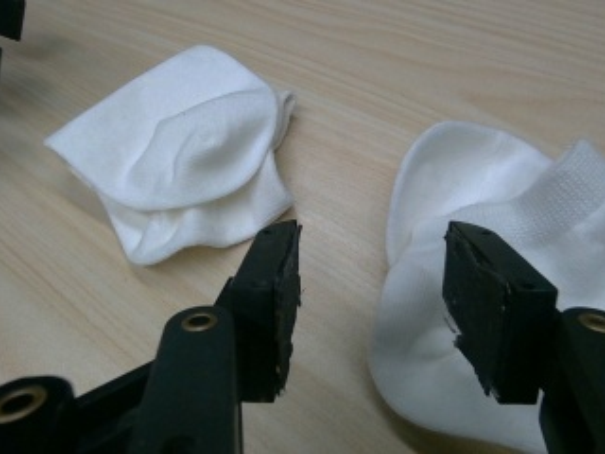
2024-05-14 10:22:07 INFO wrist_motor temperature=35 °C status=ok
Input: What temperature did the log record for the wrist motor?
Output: The log recorded a wrist motor temperature of 35 °C.
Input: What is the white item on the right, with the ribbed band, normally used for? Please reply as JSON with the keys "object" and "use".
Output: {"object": "sock", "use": "worn on the foot to keep it warm and comfortable"}
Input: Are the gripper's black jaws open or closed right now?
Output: The gripper is open, with a clear gap between its two jaws.
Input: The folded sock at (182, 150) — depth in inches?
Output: 5.9 inches
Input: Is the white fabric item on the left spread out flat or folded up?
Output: The white fabric item on the left is folded up.
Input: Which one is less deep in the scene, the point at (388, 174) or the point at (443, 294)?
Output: The point at (443, 294)
